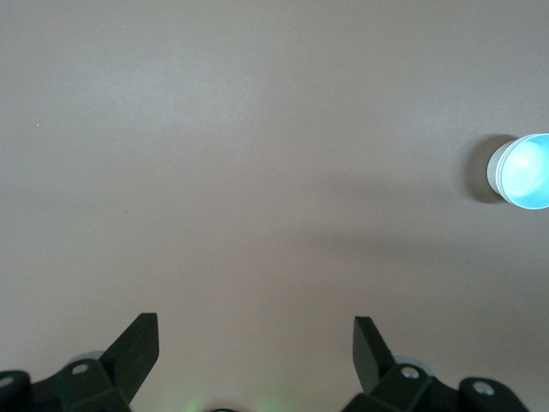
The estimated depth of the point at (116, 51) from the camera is 54.6cm.
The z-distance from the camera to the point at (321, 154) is 57.5cm.
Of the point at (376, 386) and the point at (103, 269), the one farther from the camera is the point at (103, 269).
